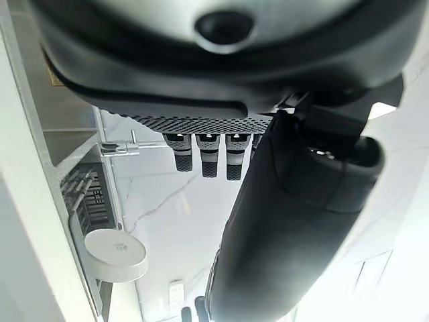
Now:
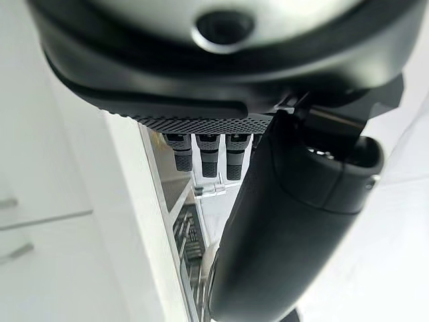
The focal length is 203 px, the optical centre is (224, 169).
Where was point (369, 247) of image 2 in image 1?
hidden
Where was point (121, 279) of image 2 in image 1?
out of view
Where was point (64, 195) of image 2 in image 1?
out of view
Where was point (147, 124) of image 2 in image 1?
on the gripper
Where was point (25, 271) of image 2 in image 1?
out of view
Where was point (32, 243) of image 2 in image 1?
out of view
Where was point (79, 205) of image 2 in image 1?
out of view
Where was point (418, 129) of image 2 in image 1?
hidden
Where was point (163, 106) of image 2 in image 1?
on the gripper
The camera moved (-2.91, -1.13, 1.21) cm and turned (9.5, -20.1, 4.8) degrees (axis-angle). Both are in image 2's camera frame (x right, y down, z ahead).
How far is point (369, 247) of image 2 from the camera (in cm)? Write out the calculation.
Match in image 1: hidden, so can't triangulate
Depth ≈ 83.5 cm
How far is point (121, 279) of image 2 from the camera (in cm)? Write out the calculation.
Match in image 1: out of view, so can't triangulate
Depth ≈ 26.8 cm
